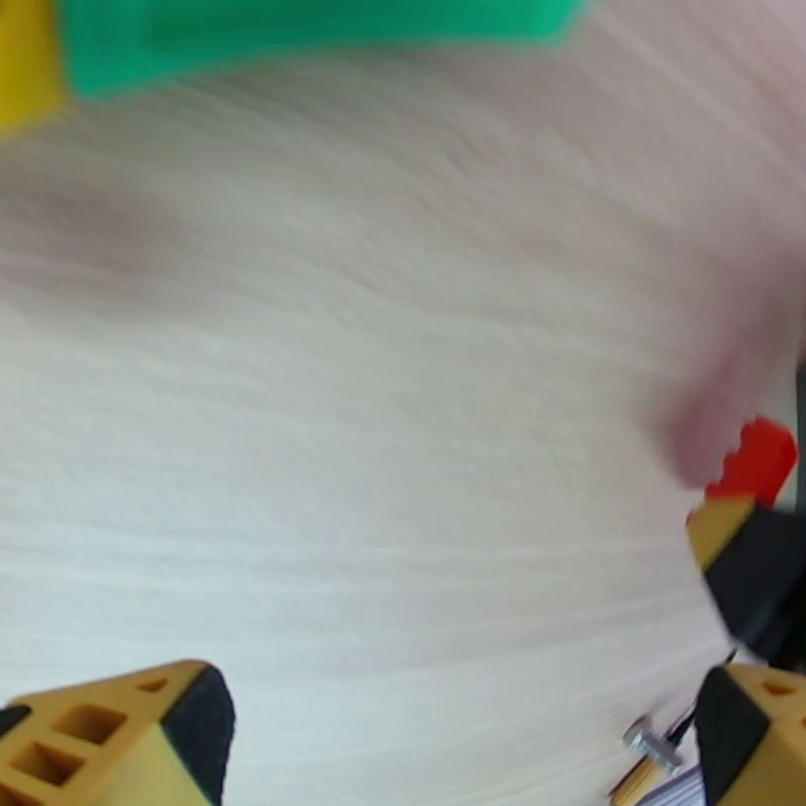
### sideways offset the green container at (142,23) vs gripper
5.9 centimeters left.

### Quick check: fingertips to the green container at (142,23), along the approach axis, how far?
4.3 centimeters.

### From the end effector's own viewpoint, up or down to point at the green container at (142,23)?
Up.

